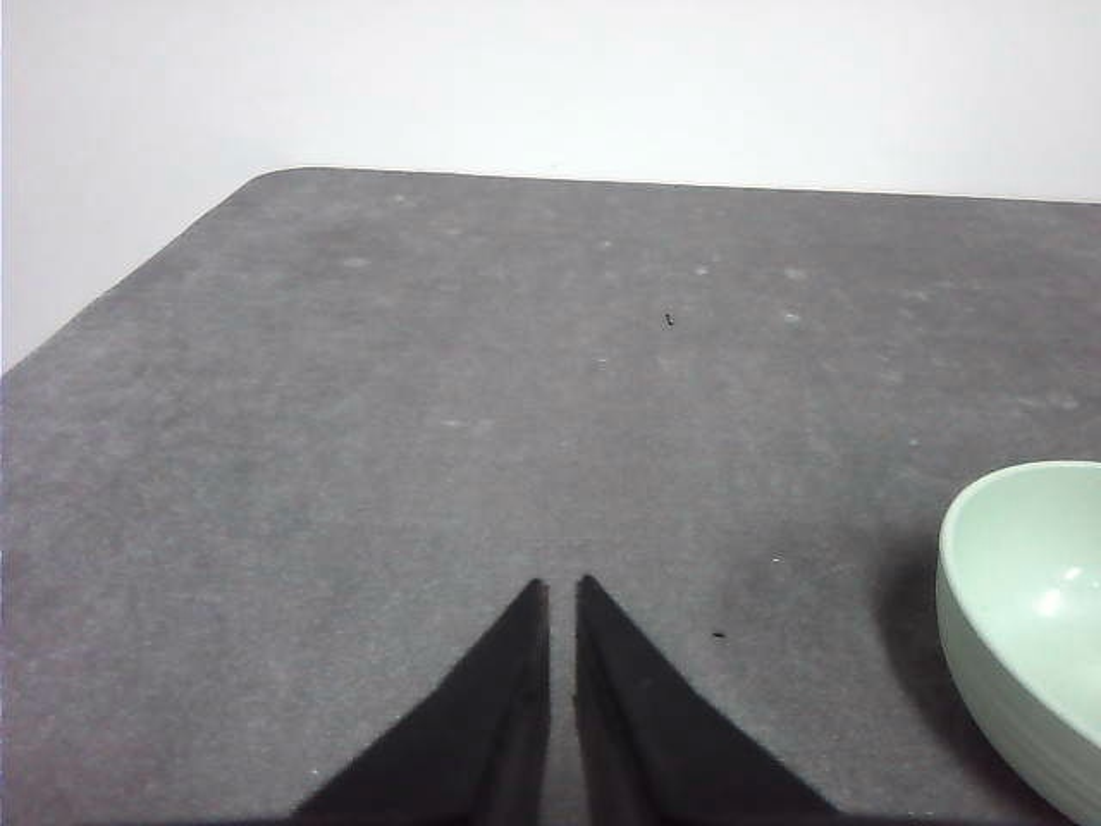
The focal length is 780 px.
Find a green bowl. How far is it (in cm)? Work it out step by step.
Location: (1033, 620)
Opposite edges: (1018, 465), (1018, 775)
Size in pixels = 775 − 465 = 310 px
Physical size ≈ 10.0 cm
Depth = focal length × physical size ÷ size in pixels = 780 × 10.0 ÷ 310 = 25.2 cm
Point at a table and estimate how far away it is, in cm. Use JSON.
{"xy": [260, 181], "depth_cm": 67.6}
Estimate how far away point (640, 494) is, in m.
0.33
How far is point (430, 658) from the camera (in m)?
0.26
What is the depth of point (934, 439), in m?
0.37
